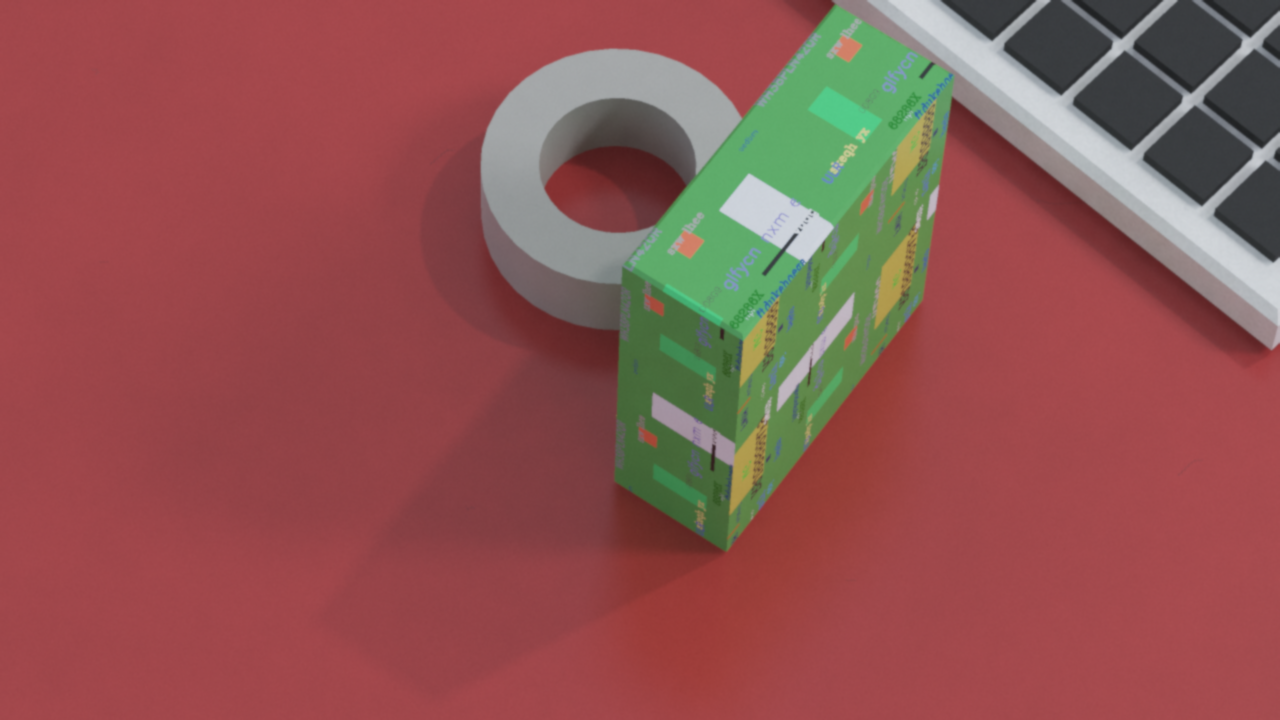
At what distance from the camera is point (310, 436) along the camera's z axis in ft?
3.31

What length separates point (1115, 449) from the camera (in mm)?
1012

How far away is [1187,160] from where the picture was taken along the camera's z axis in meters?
1.02

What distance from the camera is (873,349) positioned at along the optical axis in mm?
1013

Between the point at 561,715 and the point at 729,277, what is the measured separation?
0.10 m

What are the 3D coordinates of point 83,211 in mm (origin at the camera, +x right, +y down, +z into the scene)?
(-114, -31, 1034)

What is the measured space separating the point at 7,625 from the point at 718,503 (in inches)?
5.58

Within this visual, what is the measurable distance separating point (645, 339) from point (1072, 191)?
0.429 ft

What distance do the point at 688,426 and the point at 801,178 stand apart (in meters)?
0.06

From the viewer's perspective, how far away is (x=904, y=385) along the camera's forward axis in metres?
1.02

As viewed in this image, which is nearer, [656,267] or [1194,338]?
[656,267]

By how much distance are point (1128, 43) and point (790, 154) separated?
0.419 feet

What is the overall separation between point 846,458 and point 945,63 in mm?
90

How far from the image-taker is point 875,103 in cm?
94.6

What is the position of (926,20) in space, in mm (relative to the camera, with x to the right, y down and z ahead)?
(59, -70, 1044)

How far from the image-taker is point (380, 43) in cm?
105.5

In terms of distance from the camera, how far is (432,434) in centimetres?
101.0

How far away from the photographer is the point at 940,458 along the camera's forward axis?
101.0 centimetres

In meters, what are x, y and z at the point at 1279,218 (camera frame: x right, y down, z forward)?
(0.130, -0.029, 1.019)

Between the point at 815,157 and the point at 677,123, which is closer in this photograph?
the point at 815,157

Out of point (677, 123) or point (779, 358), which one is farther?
point (677, 123)
